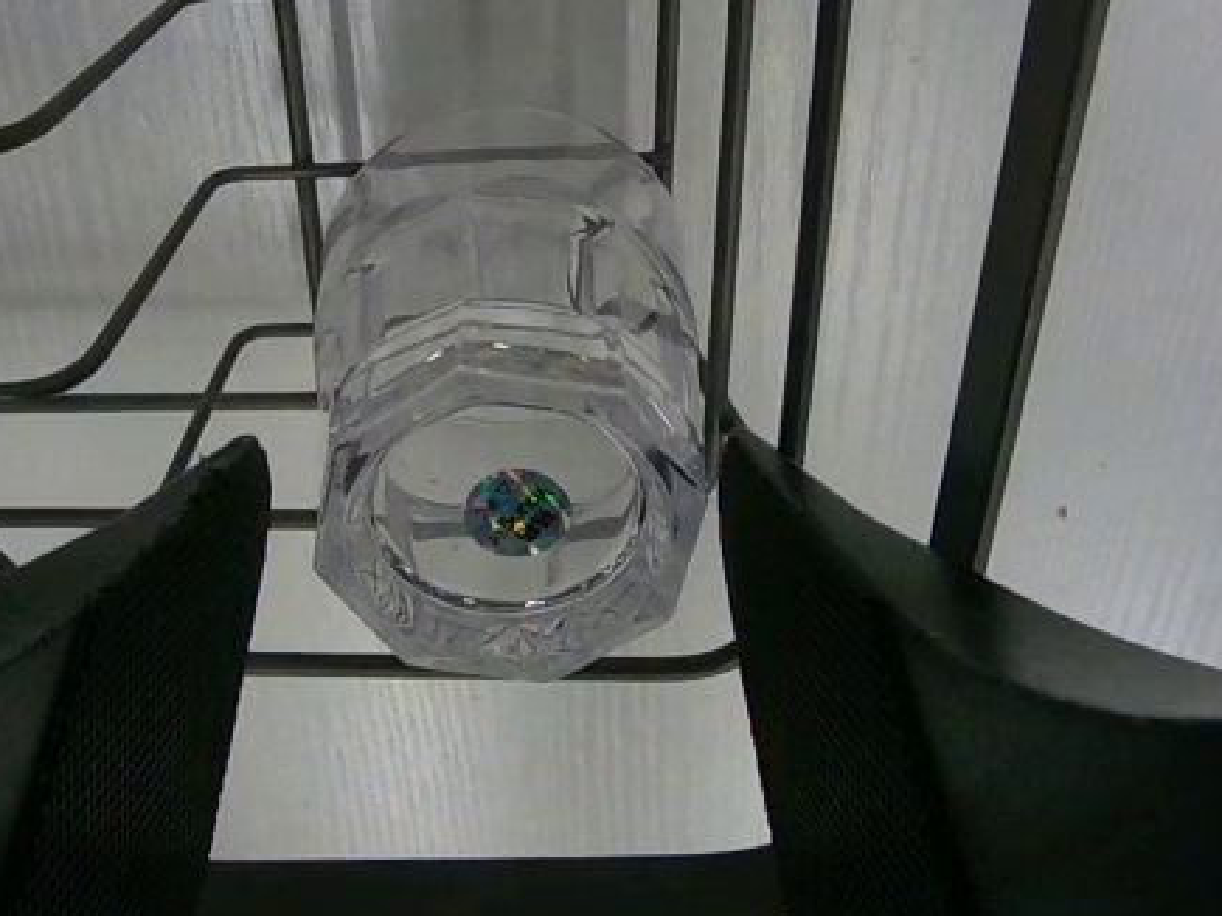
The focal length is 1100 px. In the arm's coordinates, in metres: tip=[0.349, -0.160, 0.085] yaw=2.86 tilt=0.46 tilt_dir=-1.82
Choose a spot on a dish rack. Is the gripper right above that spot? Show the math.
Dish rack: at (689, 892)
Going straight down, the gripper lands at: (483, 456)
Error right in the image ≈ 0.026 m
Error up in the image ≈ -0.042 m
Image right, in the arm's axes = (cos(yaw), sin(yaw)) = (cos(2.86), sin(2.86)) = (-0.961, 0.278)
Image up, in the arm's axes = (-sin(yaw), cos(yaw)) = (-0.278, -0.961)
Move = error right · image right + error up · image up = 0.026 · (-0.961, 0.278) + (-0.042) · (-0.278, -0.961) = (-0.013, 0.048) m
Target = tip + move = (0.349, -0.160) + (-0.013, 0.048) = (0.336, -0.112) m
Length of the move = √((-0.013)² + 0.048²) = 0.050 m
Lined up (within 0.02 m)? 0.050 ≥ 0.02, so no
